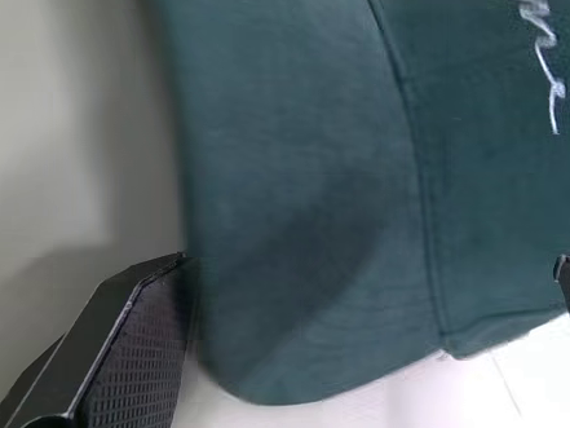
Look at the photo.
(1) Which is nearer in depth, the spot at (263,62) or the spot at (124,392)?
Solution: the spot at (124,392)
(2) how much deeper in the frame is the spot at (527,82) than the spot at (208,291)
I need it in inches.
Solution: 1.7 inches
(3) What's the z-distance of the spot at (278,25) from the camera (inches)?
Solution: 4.2 inches
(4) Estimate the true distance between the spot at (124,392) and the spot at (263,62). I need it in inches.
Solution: 2.6 inches
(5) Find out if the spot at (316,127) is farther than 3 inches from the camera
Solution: yes
